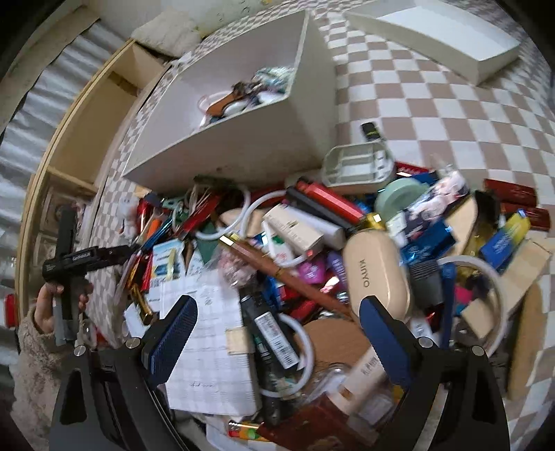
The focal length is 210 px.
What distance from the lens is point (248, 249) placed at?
19.0 cm

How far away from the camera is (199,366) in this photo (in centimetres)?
16.7

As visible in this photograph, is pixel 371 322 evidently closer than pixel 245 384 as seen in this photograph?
Yes

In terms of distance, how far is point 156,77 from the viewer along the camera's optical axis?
709 millimetres

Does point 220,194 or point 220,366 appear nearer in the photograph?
point 220,366

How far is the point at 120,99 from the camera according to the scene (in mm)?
719

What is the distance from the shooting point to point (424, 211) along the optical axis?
128 mm

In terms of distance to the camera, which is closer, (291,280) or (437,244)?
(437,244)

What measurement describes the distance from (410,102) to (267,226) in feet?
0.77

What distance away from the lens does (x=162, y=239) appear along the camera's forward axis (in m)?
0.29

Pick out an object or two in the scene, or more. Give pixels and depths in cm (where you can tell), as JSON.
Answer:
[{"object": "printed sheet", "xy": [208, 343], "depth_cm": 17.5}, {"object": "white lid", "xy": [434, 38]}, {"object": "barcode", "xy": [271, 333], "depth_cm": 16.6}, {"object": "white container", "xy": [243, 115], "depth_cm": 13.2}, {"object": "beige KINYO case", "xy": [376, 274], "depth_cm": 13.2}]

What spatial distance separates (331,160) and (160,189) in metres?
0.26

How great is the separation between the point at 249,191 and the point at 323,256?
0.397 ft

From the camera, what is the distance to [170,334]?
0.245 feet

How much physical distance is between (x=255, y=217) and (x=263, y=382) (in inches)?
6.60

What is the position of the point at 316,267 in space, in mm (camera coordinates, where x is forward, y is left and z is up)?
(178, -31, -24)

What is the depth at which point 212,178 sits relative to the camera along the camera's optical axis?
24.0cm

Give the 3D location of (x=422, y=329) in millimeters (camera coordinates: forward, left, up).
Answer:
(125, -108, -69)
